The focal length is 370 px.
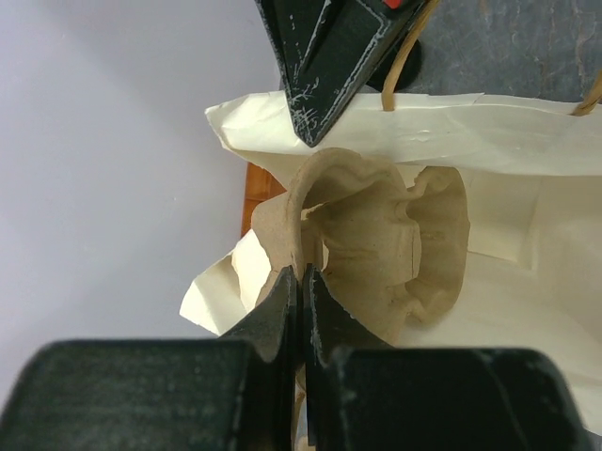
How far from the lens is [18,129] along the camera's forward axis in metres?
0.540

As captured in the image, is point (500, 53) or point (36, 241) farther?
point (36, 241)

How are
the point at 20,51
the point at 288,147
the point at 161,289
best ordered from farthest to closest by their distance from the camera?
the point at 161,289
the point at 20,51
the point at 288,147

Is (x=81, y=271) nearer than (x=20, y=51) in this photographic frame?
No

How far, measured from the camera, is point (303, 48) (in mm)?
153

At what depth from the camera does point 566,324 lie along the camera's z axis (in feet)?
1.207

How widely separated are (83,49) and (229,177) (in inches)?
12.89

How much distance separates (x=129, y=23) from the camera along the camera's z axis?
60.4cm

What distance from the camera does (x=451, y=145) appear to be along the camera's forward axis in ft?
0.585

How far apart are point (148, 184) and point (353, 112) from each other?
0.588 m

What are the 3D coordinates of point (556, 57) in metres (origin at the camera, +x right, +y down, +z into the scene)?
(0.281, -0.190, 0.410)

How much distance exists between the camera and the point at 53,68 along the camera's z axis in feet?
1.809

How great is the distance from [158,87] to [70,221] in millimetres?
274

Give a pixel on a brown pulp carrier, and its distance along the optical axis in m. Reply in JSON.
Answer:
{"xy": [376, 254], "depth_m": 0.200}

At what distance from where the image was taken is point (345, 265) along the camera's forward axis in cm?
20.3

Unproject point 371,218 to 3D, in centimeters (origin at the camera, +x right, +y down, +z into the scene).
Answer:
(3.5, -0.5, 20.0)

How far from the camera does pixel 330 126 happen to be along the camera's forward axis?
17.6cm

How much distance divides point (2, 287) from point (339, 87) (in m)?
0.646
